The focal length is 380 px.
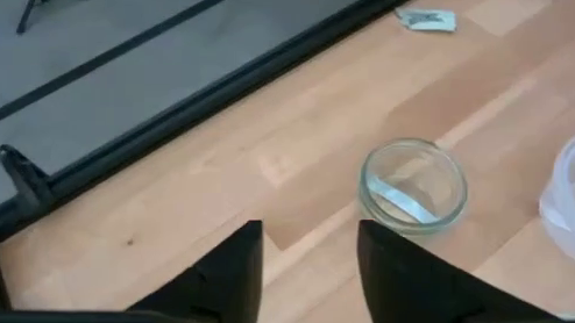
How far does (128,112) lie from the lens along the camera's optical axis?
146.3cm

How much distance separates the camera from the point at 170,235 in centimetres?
28.6

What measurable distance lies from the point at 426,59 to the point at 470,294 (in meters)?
0.35

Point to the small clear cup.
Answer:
(413, 182)

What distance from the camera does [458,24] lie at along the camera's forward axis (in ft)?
1.33

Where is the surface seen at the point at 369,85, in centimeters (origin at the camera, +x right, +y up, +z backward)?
(7.6, 7.1, -36.0)

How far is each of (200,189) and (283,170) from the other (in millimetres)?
70

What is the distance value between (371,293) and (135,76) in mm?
1661

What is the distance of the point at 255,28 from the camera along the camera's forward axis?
5.540 feet

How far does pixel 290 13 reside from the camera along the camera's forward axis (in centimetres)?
173.6

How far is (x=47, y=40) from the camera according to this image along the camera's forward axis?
1.70m

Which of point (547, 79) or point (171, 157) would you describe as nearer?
point (171, 157)

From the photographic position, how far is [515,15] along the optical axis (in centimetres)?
41.1

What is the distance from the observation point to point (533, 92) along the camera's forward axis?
35.5 cm

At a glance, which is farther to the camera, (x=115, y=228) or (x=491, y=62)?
(x=491, y=62)

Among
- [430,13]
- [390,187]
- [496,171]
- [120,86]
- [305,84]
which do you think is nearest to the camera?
[390,187]

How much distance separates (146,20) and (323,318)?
1824 millimetres

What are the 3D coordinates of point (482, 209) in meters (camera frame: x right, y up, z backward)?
(0.148, -0.037, -0.293)
